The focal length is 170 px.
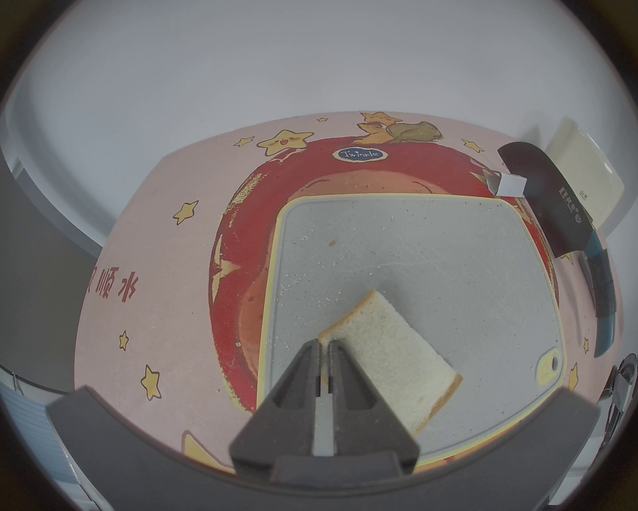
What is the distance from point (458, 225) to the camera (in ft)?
0.42

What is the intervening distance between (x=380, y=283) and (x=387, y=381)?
0.195 feet

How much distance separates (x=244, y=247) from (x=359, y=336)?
111 mm

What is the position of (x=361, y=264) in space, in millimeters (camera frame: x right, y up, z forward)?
(29, -6, 119)

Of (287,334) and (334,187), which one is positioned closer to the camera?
(287,334)

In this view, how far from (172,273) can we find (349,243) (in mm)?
163

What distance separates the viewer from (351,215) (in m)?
0.14

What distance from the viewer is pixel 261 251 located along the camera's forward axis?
0.14m

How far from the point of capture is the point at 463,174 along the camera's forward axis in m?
0.17

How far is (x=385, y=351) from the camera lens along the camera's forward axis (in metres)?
0.08

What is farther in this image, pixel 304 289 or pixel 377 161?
pixel 377 161

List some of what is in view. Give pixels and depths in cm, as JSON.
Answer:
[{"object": "half slice", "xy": [392, 373], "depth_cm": 7.7}]

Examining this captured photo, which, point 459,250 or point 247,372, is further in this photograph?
point 459,250

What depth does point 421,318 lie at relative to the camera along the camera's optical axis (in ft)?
0.31

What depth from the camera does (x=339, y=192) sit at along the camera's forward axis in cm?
16.0

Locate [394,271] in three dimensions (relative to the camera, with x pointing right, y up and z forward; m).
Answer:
(0.052, -0.010, 0.114)

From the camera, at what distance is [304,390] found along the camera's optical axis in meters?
0.06
